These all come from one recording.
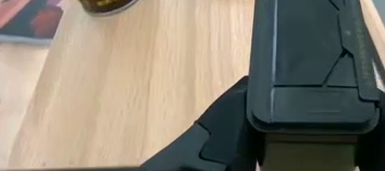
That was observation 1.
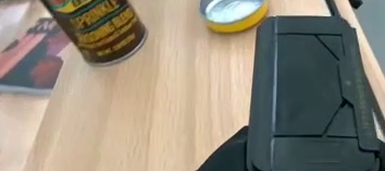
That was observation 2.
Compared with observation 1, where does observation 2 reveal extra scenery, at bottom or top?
top
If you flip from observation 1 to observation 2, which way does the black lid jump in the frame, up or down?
down
